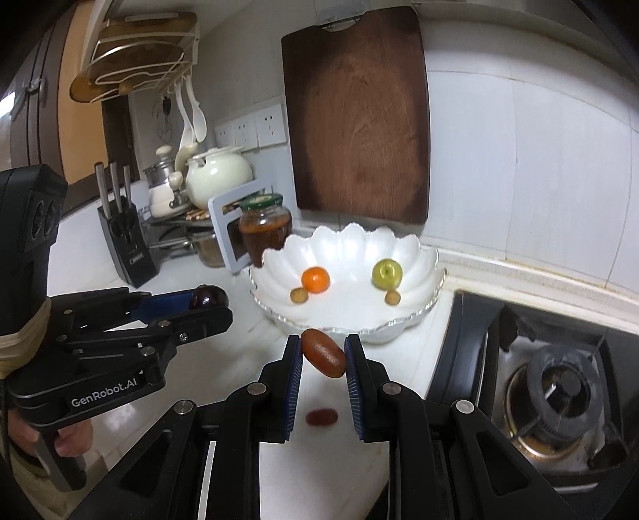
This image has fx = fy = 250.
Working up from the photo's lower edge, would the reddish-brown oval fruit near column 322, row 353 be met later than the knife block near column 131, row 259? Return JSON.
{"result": "no"}

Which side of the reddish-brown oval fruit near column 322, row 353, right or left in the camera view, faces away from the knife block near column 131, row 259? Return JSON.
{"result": "right"}

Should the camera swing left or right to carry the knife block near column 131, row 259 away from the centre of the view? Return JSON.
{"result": "right"}

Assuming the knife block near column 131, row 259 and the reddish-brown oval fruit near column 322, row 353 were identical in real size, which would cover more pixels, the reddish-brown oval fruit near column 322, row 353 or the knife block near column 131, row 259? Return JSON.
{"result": "the reddish-brown oval fruit"}

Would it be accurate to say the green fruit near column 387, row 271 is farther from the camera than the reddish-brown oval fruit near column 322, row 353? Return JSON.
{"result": "yes"}

